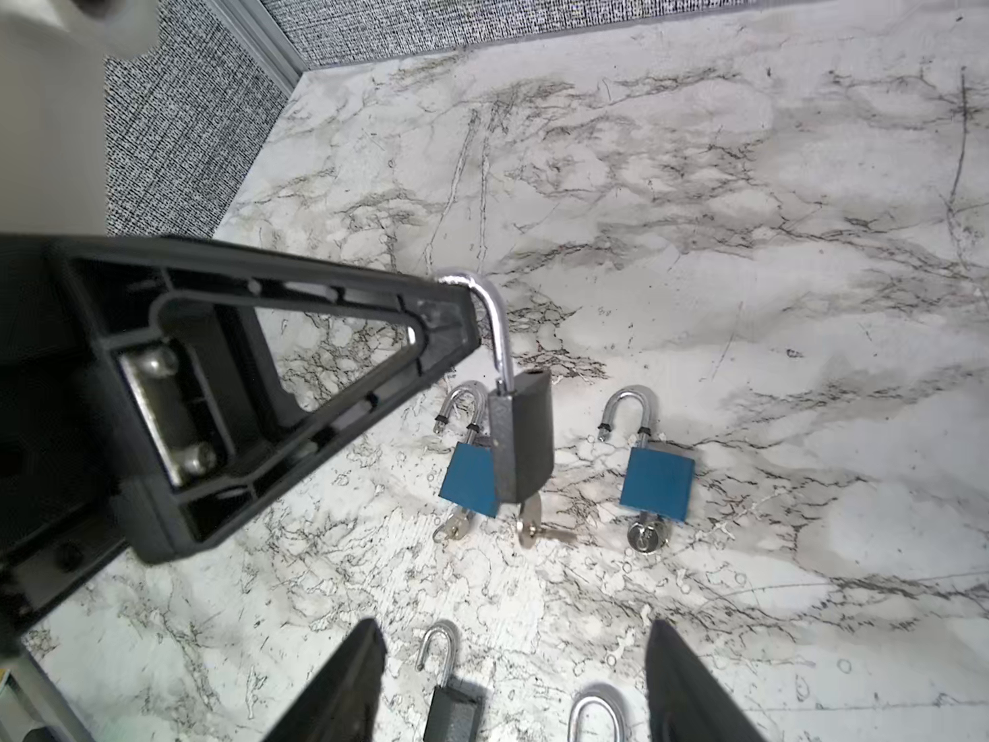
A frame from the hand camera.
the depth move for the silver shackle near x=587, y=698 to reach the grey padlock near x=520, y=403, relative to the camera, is closer
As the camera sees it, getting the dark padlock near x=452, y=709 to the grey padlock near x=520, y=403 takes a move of 4 cm right, 17 cm up and 15 cm back.
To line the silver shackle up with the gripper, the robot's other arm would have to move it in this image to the left.
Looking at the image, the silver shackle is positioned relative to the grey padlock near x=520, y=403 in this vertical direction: down.
